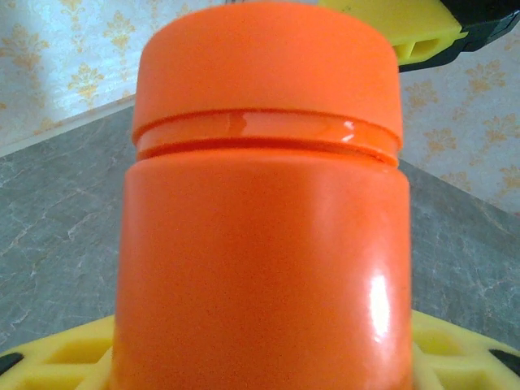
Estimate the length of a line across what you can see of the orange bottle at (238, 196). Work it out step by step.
True size: about 5.2 cm
Opposite edges: (124, 196), (408, 196)
Apparent size = 408 - 124 = 284 px
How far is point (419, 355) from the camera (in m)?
0.06
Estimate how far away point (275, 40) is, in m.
0.05
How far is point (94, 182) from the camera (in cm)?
38.8
